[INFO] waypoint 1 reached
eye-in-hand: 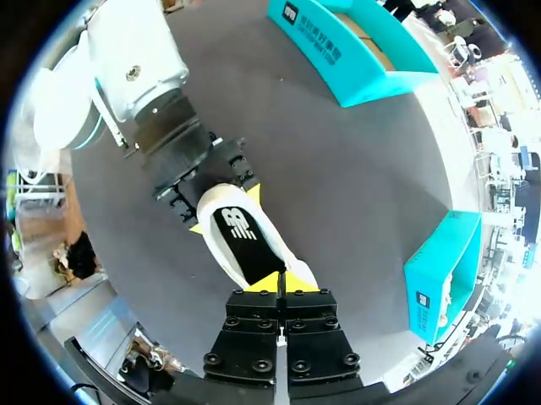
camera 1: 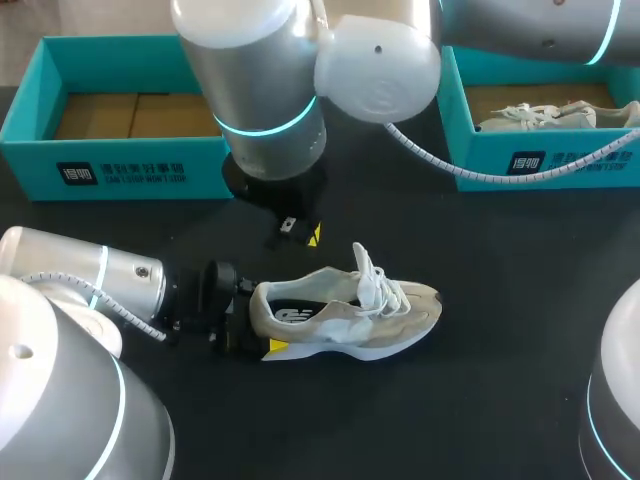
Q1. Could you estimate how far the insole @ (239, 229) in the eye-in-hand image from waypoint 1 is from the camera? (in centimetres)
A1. Approximately 25.0 cm

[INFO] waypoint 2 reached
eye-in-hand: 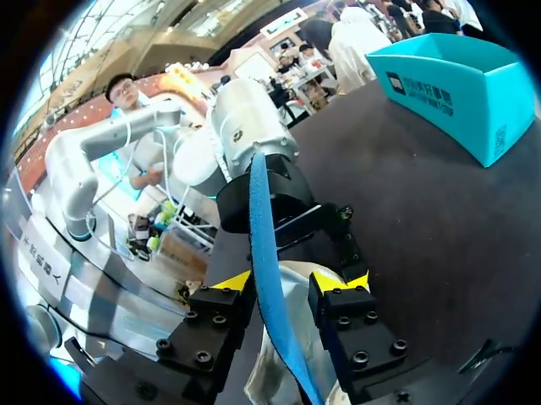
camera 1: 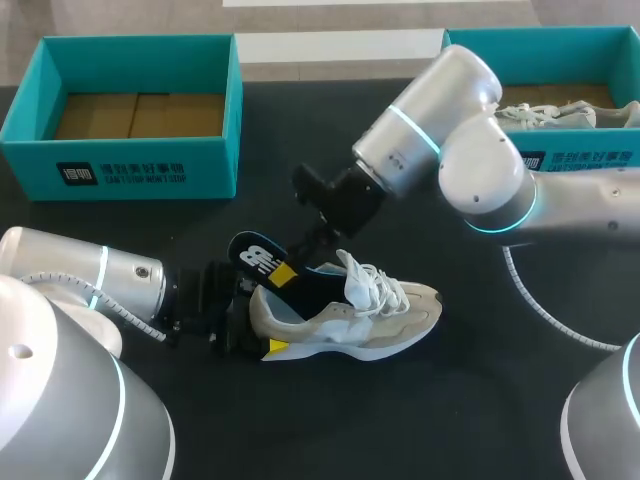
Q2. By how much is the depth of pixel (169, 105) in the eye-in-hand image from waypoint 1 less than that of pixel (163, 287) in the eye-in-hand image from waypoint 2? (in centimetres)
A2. 167.9 cm

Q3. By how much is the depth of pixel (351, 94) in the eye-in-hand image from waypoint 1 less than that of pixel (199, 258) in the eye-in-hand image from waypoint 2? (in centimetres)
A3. 162.0 cm

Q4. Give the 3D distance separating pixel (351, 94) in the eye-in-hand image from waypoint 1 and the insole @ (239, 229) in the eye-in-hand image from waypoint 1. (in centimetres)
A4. Approximately 30.7 cm

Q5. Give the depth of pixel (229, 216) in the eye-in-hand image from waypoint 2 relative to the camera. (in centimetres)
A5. Approximately 13.9 cm

